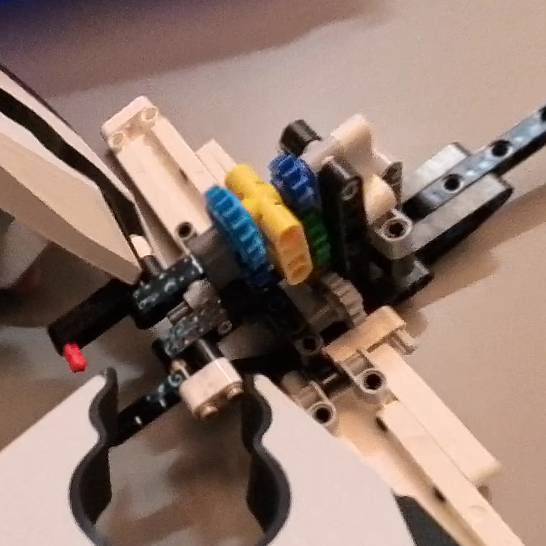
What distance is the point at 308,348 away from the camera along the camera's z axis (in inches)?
6.41

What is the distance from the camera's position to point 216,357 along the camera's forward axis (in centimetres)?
14.2

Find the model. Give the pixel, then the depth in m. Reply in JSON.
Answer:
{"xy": [279, 239], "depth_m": 0.138}

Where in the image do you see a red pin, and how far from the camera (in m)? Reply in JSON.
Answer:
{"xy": [73, 356], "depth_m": 0.147}

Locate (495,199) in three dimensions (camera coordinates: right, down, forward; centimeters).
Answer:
(6.2, -1.7, 18.5)

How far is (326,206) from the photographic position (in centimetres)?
14.8

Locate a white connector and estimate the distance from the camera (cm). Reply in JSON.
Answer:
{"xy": [208, 384], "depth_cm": 13.6}

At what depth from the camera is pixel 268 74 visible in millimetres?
261

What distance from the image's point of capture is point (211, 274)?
0.487 feet

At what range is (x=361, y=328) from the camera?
16.7 cm

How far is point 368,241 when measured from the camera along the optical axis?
15.9 centimetres

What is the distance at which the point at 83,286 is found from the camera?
20.6cm
